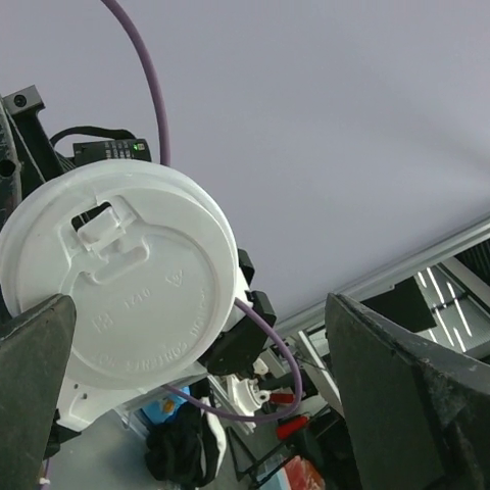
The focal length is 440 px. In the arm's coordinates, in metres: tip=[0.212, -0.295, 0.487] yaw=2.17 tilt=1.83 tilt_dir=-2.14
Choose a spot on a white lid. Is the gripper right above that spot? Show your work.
White lid: pixel (143, 267)
Where the gripper would land: left of the image
Error right in the image ≈ -0.021 m, after correcting for the viewing angle (in raw pixels, the point is right of the landing spot)
Error up in the image ≈ -0.002 m
Image right, in the arm's axes = (cos(yaw), sin(yaw)) = (cos(2.17), sin(2.17)) = (-0.564, 0.826)
Image up, in the arm's axes = (-sin(yaw), cos(yaw)) = (-0.826, -0.564)
Move = error right × image right + error up × image up = -0.021 × (-0.564, 0.826) + (-0.002) × (-0.826, -0.564) = (0.013, -0.016) m
New position = tip + move = (0.212, -0.295) + (0.013, -0.016) = (0.225, -0.311) m
Distance to move = √(0.013² + (-0.016)²) = 0.021 m
Lined up (within 0.02 m)? 0.021 ≥ 0.02, so no
